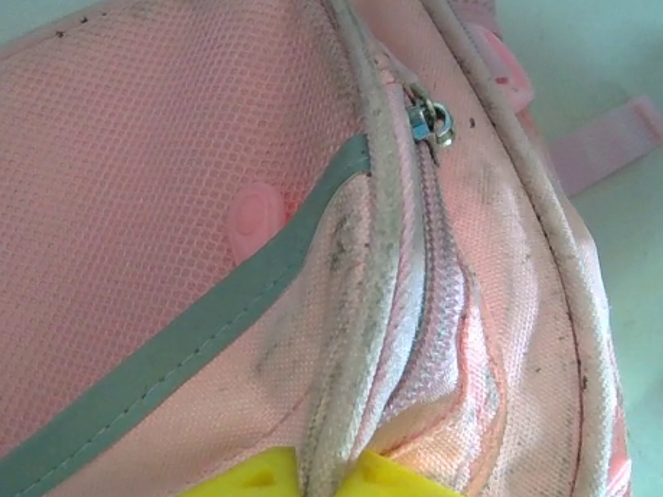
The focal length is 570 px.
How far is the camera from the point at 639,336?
0.252m

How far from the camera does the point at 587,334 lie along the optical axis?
0.108 m

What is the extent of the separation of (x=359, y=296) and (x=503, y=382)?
4.1 centimetres

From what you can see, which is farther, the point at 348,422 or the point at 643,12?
the point at 643,12

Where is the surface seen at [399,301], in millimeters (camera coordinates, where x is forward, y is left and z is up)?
(83, -10, -8)

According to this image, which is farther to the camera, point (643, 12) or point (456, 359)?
point (643, 12)

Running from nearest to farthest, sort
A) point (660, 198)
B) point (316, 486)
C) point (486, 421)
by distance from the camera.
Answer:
point (316, 486)
point (486, 421)
point (660, 198)

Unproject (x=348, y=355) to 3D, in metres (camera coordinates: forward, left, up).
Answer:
(0.077, -0.002, -0.015)

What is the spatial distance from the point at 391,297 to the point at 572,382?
1.87 inches

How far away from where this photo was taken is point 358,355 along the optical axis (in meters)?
0.077

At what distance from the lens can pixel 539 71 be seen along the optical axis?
0.284 metres

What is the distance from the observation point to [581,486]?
102 millimetres

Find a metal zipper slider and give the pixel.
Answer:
(425, 117)

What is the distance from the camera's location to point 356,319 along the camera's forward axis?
7.9 cm

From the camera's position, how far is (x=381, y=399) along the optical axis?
0.262 ft

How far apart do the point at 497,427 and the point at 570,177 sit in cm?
19.5

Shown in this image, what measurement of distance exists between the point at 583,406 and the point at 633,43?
0.856ft

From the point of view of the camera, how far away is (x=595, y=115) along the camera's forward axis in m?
0.282
